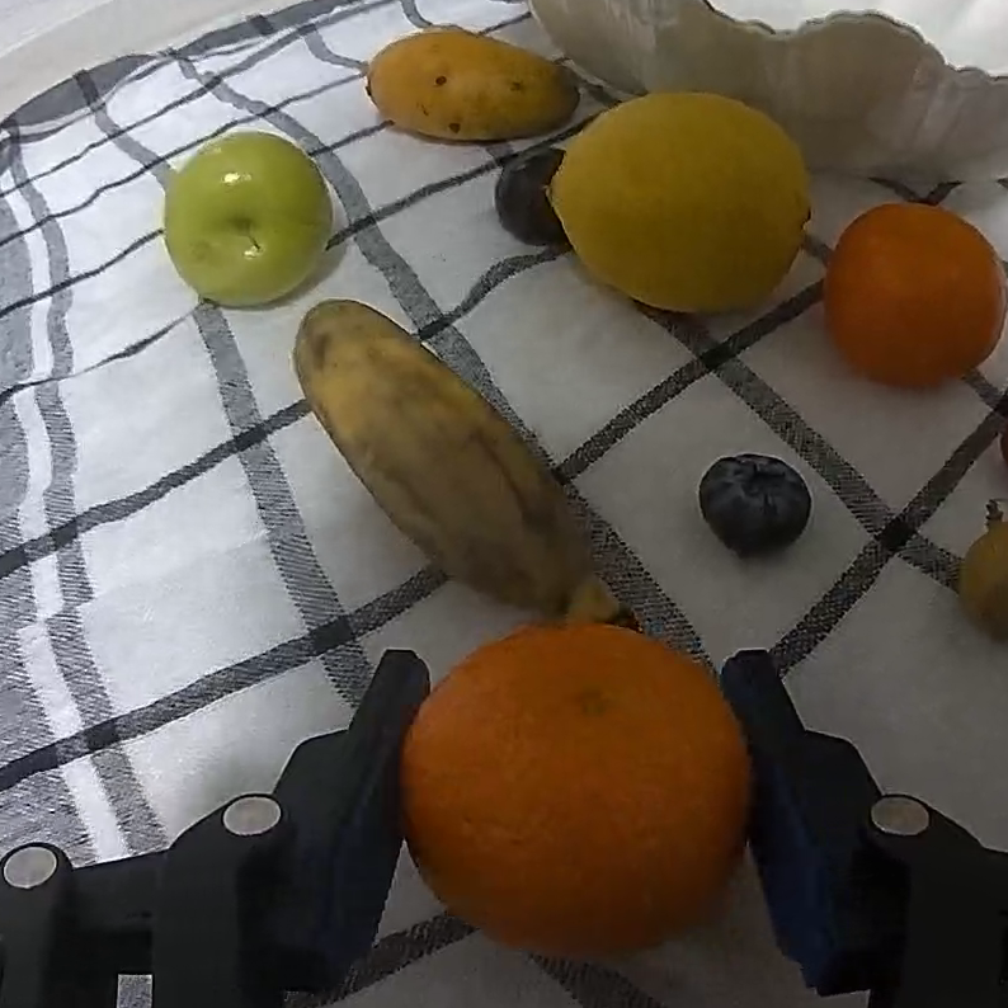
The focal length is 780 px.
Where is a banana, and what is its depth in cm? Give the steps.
Position in the image: (444, 453)
Opposite edges: (396, 526), (510, 423)
Span in the image = sqrt((510 - 396)**2 + (526 - 423)**2) = 154 px
Actual span ~ 2.8 cm
Distance = focal length * actual span / span in the image = 780 * 2.8 / 154 = 14.2 cm
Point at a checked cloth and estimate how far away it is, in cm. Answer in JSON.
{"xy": [76, 498], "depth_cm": 16.6}
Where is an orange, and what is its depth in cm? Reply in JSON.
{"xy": [578, 790], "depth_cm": 8.2}
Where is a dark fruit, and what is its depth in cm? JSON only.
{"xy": [527, 196], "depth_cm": 20.8}
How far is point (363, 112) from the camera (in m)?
0.285
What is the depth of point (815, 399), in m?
0.177
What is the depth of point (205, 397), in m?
0.185
